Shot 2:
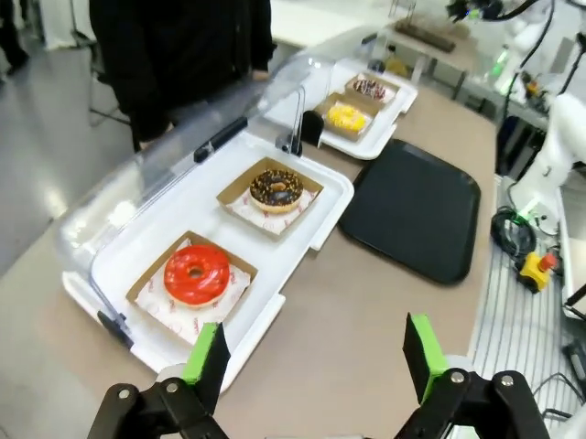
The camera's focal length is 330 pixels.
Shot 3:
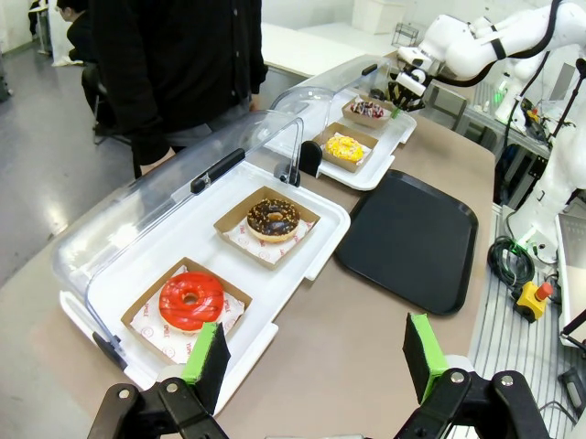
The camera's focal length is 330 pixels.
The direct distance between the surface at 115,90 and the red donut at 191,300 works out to 437 millimeters.
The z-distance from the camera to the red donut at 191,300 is 440 millimeters.
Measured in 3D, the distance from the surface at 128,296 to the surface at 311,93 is 485 millimeters.
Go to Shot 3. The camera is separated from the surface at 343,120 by 912 millimeters.
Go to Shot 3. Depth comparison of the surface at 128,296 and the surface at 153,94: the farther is the surface at 153,94.
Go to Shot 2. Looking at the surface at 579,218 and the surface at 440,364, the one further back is the surface at 579,218.
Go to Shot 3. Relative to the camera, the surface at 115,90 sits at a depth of 550 millimeters.
